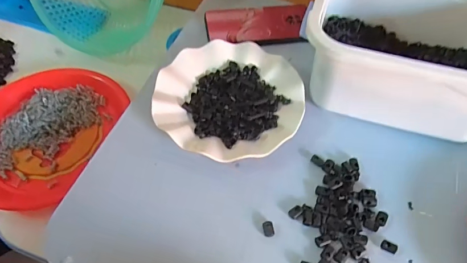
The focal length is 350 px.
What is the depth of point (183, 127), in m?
0.441
